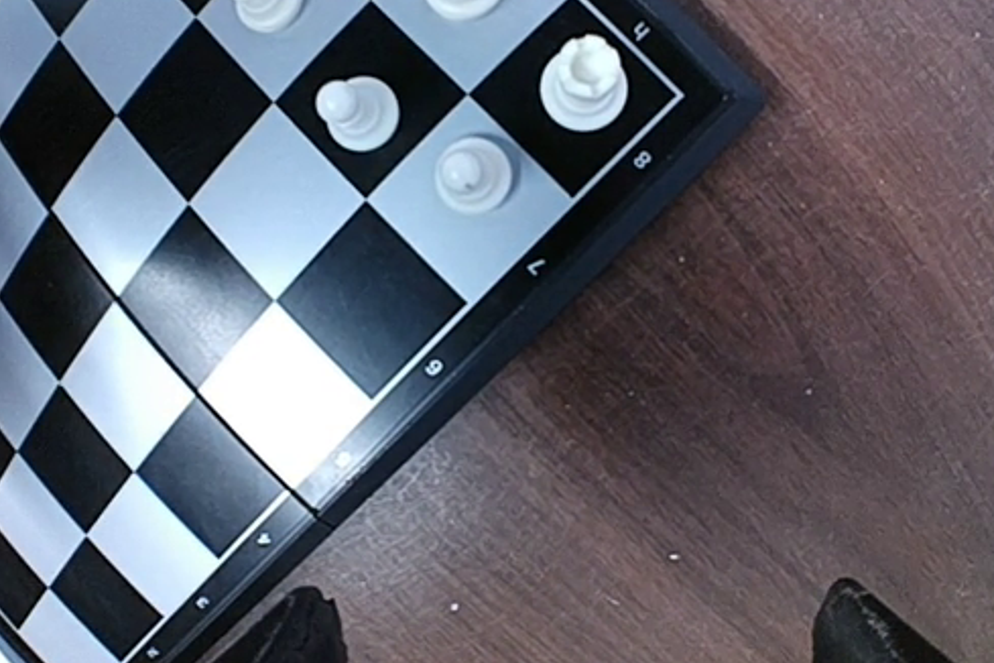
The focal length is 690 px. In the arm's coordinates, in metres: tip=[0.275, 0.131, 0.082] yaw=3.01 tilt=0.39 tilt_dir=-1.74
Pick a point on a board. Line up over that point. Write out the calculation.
Board: at (194, 318)
Spot straight below the gripper: (569, 471)
Gap right in the image ≈ -0.087 m
Gap up in the image ≈ 0.041 m
Image right, in the arm's axes = (cos(yaw), sin(yaw)) = (cos(3.01), sin(3.01)) = (-0.991, 0.131)
Image up, in the arm's axes = (-sin(yaw), cos(yaw)) = (-0.131, -0.991)
Move = gap right × image right + gap up × image up = -0.087 × (-0.991, 0.131) + 0.041 × (-0.131, -0.991) = (0.081, -0.052) m
Target = tip + move = (0.275, 0.131) + (0.081, -0.052) = (0.356, 0.079) m
Length of the move = √(0.081² + (-0.052)²) = 0.096 m
Lined up to begin with (within 0.02 m)? 0.096 ≥ 0.02, so no
